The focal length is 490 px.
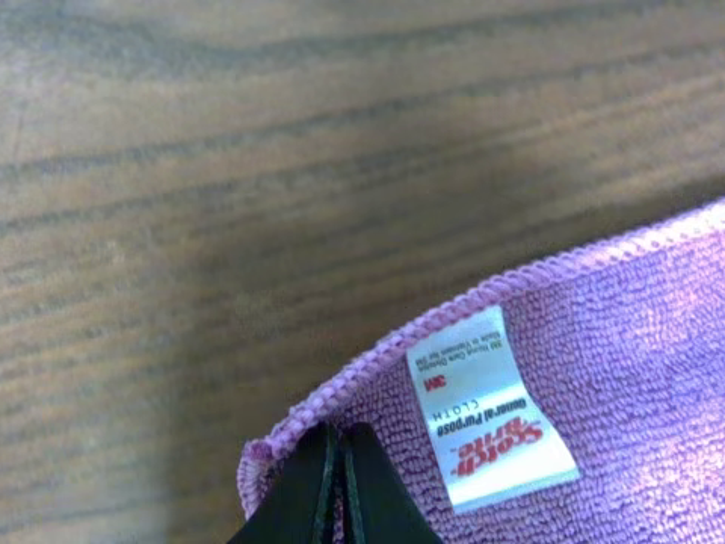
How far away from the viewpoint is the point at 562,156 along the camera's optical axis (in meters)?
0.107

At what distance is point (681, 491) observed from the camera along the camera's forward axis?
0.098 metres

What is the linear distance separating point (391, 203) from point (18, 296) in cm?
8.4

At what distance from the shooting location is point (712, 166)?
0.106 m

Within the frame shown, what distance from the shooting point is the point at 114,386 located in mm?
100

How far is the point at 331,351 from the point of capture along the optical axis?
101 mm

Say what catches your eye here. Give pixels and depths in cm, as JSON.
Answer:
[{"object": "white tag", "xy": [491, 408], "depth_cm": 10.0}, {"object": "cloth", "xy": [666, 348], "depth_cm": 10.0}]

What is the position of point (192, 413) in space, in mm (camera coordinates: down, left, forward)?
(29, 35, 100)

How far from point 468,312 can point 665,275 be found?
41 mm

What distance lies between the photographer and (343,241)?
0.105m

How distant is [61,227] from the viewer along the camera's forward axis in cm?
10.5

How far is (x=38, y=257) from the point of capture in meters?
0.104

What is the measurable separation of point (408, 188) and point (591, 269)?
41 millimetres

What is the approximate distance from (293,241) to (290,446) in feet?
0.137

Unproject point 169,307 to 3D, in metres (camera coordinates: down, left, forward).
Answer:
(0.008, 0.041, 0.103)
